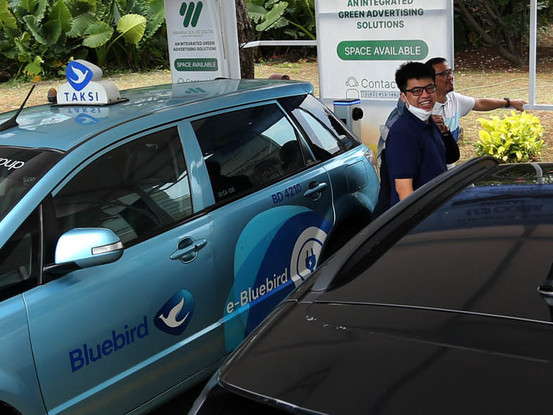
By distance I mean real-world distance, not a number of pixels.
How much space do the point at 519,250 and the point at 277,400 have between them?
0.89 meters

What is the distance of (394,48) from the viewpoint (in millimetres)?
7556

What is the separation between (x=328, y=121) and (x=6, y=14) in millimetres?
15194

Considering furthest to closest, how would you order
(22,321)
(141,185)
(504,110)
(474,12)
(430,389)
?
(474,12)
(504,110)
(141,185)
(22,321)
(430,389)

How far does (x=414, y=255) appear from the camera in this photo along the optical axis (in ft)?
7.96

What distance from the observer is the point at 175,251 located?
13.8 feet

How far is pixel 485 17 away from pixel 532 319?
1766 cm

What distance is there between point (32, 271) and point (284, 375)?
211 centimetres

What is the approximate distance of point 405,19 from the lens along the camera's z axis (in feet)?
24.5

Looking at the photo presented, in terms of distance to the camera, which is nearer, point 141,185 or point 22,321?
point 22,321

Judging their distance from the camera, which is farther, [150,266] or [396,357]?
[150,266]

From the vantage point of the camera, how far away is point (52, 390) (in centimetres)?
365

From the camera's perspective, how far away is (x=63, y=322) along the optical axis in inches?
145

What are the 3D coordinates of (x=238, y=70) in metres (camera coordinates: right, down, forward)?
(-0.36, -1.25, 8.63)

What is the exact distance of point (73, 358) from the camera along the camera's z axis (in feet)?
12.2

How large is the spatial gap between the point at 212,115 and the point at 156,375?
4.70 ft

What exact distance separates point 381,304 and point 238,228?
8.20 feet

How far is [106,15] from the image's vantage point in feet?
68.3

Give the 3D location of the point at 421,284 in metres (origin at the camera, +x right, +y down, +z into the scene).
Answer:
(0.35, 0.19, 2.21)

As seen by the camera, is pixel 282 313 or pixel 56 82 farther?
pixel 56 82

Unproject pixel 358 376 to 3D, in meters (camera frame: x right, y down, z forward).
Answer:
(0.16, 0.34, 1.78)

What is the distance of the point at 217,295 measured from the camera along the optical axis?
175 inches

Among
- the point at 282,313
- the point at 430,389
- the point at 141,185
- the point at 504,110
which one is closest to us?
the point at 430,389
